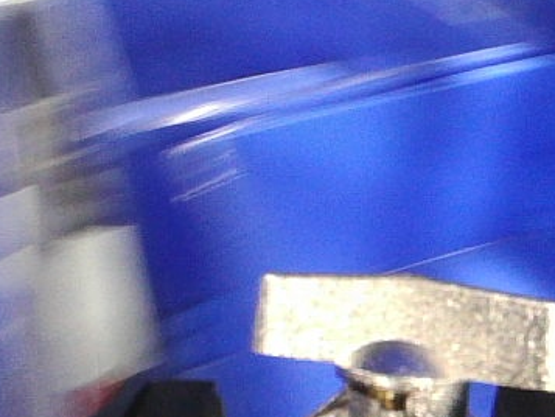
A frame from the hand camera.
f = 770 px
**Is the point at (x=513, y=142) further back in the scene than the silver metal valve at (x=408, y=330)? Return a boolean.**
true

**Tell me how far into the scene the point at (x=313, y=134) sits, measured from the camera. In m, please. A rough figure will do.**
Roughly 0.52 m from the viewpoint.

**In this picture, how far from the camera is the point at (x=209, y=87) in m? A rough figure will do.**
That's 0.93 m.

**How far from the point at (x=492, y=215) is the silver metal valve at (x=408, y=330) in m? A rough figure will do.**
0.55 m

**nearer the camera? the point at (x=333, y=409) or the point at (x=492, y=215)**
The point at (x=333, y=409) is nearer.

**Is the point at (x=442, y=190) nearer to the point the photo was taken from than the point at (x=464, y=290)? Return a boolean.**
false

